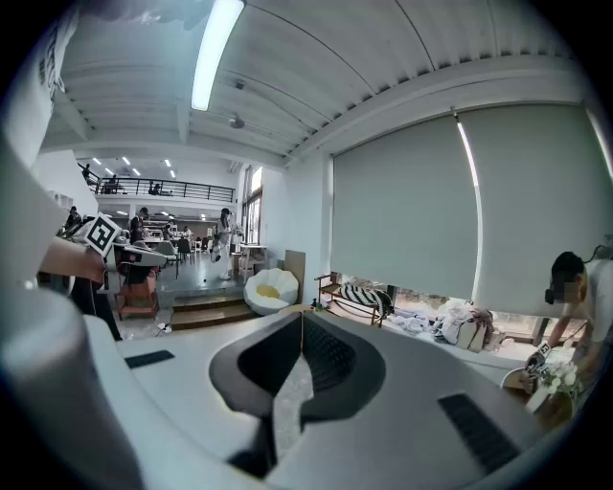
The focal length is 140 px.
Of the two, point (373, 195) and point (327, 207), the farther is point (327, 207).
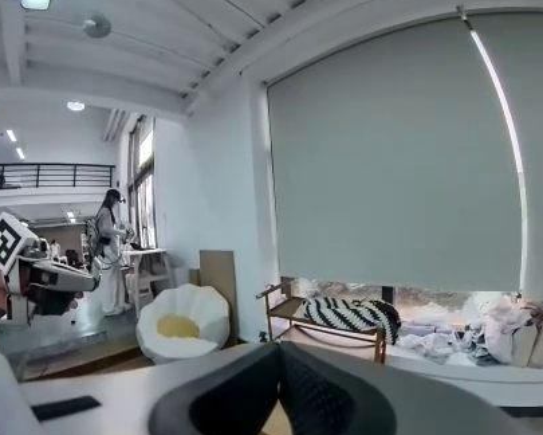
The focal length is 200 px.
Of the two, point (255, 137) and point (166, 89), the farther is point (166, 89).
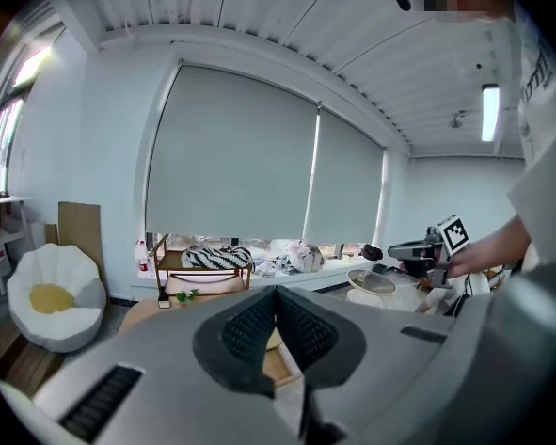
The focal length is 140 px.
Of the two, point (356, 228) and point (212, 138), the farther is point (356, 228).
